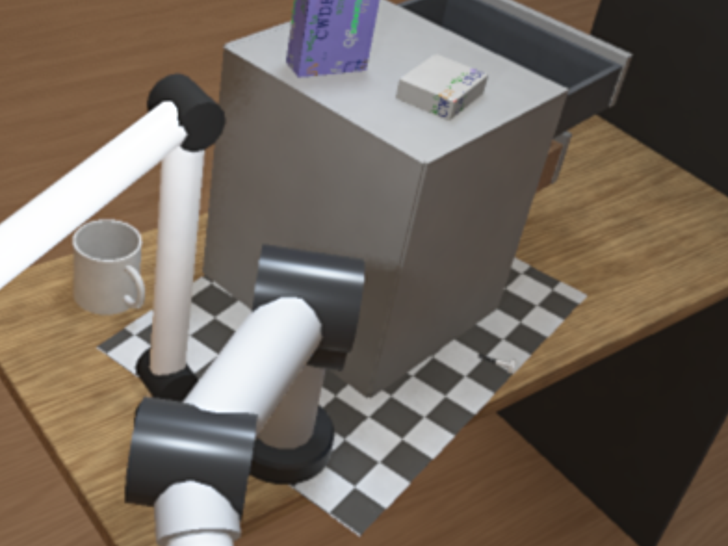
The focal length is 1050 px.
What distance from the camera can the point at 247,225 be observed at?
4.417 feet

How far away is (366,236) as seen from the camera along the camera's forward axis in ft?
3.962

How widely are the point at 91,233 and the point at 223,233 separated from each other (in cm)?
17.6

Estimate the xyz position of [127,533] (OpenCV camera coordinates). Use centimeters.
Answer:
(-25.1, 27.7, 110.5)

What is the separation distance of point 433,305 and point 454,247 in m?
0.087

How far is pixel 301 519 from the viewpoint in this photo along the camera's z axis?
2154 mm

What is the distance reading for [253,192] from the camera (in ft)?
4.304

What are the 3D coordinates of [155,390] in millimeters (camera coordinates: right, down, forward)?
(-228, 129, 1134)

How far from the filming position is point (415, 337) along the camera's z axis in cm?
133.0

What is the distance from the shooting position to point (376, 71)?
1251 millimetres

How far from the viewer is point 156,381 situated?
1.132 meters

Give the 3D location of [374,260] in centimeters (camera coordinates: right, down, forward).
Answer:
(1.1, -1.4, 121.6)

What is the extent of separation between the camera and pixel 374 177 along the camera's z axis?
1.162 meters

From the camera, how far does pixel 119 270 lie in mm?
1319
